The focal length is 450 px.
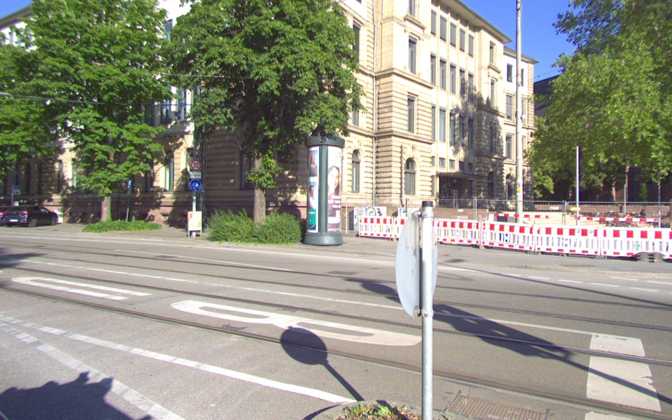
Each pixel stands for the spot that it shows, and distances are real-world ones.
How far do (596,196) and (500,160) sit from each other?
3282cm

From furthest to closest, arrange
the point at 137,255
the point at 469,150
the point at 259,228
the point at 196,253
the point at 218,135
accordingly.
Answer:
the point at 469,150 → the point at 218,135 → the point at 259,228 → the point at 196,253 → the point at 137,255

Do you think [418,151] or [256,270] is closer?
[256,270]

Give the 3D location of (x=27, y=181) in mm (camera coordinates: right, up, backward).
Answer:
(-29434, 2644, -43433)

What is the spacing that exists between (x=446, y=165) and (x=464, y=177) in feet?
7.27

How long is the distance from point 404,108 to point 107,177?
2062 centimetres

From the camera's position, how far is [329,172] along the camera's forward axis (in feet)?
59.6

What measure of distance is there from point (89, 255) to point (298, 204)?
1227 centimetres

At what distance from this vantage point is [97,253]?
15.2 metres

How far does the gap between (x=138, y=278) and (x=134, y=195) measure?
27.1m

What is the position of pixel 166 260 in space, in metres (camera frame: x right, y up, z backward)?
(-4.88, -1.41, -13.07)

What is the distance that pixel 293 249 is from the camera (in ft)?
58.0

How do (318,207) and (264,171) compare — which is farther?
(264,171)

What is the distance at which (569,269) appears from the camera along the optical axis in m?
11.5

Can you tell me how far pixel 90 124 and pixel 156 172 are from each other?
8.64 meters

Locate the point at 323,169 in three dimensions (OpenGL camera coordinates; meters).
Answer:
(-0.48, 1.60, -18.12)

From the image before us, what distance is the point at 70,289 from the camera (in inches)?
326

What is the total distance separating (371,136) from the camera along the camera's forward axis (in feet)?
108

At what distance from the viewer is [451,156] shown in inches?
1583

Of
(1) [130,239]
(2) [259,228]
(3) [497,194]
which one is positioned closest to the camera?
(2) [259,228]

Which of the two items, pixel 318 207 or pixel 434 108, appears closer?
pixel 318 207

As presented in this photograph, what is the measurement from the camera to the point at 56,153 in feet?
130

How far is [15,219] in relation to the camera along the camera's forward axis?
1259 inches
